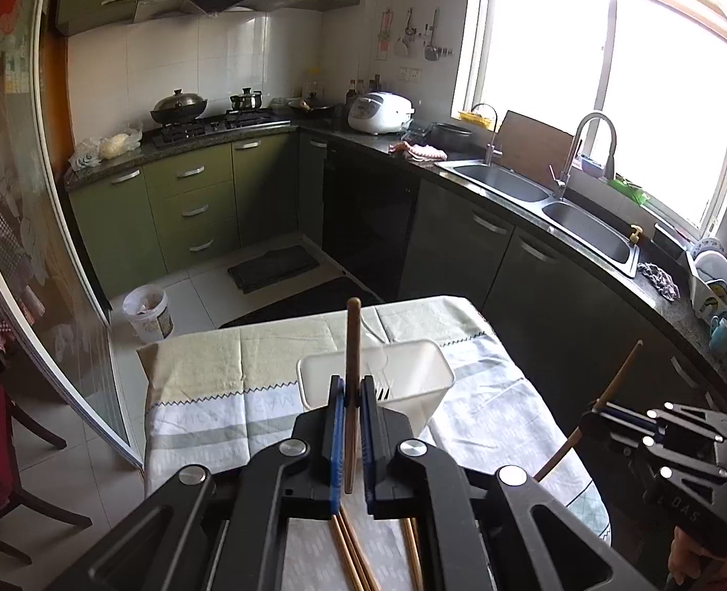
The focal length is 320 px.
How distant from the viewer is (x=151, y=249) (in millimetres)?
1413

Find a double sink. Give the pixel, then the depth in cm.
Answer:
(534,192), 114.1 cm

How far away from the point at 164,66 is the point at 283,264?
149.8 centimetres

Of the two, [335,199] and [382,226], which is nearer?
[382,226]

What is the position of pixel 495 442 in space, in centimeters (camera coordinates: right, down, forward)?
(19.4, 21.1, 39.9)

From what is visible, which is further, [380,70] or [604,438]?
[380,70]

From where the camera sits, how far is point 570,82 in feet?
3.231

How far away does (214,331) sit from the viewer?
1.652ft

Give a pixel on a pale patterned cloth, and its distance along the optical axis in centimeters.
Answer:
(228, 383), 43.0 centimeters

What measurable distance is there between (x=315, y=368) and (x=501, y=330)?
3.121ft

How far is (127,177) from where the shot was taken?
1.097 m

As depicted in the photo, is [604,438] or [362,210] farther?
[362,210]

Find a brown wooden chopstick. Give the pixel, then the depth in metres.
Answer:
(353, 342), 0.131 metres

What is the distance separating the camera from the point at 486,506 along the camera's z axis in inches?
2.47

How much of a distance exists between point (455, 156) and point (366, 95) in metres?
0.559

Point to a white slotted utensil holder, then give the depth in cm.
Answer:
(420, 378), 31.6 cm

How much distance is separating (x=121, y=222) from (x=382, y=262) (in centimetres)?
131.6

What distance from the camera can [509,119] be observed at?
4.026 ft

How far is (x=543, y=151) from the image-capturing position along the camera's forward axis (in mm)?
1145

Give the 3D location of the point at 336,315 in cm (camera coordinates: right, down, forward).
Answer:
(-4.7, 3.5, 56.6)

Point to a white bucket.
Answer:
(148, 313)

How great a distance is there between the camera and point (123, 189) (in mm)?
1123
